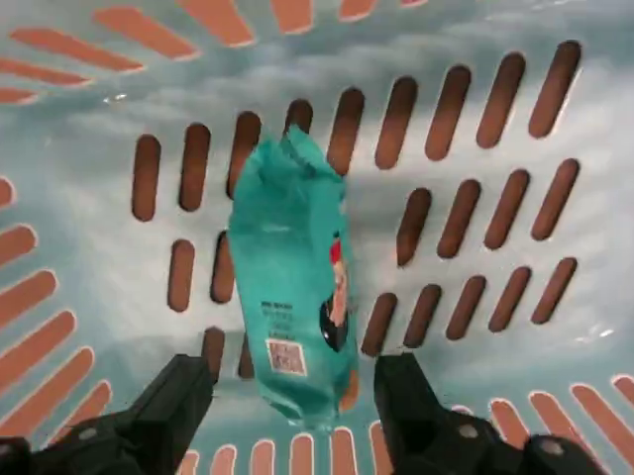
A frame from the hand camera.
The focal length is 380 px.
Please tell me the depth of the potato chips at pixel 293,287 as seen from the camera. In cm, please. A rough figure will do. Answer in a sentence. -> The range from the camera to the potato chips at pixel 293,287 is 13cm.
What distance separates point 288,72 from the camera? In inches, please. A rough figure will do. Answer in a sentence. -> In this image, the depth of point 288,72 is roughly 6in.
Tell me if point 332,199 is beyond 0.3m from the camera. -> No
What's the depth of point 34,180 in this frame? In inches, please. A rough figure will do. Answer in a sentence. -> The range from the camera to point 34,180 is 6in.
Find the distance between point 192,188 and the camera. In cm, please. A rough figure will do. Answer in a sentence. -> Point 192,188 is at a depth of 16cm.
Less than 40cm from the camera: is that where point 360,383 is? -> Yes
